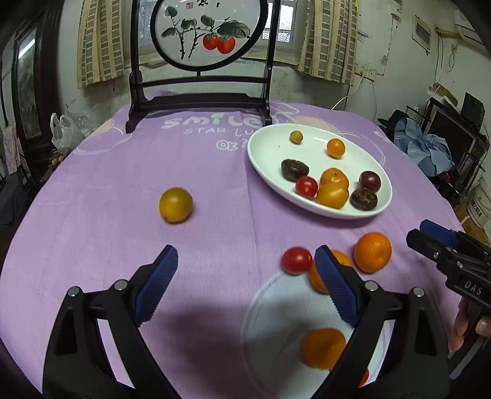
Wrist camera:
### If the small yellow fruit at (176, 201) were nudged slightly to the right in the image, would the gap between it and the red tomato at (297, 259) in the photo shrink?
A) no
B) yes
B)

### Looking from the camera, where would a wedge on the small yellow fruit at (176, 201) stop it from drifting sideways into the dark wrinkled fruit at (294, 169), right or left?
A) right
B) left
A)

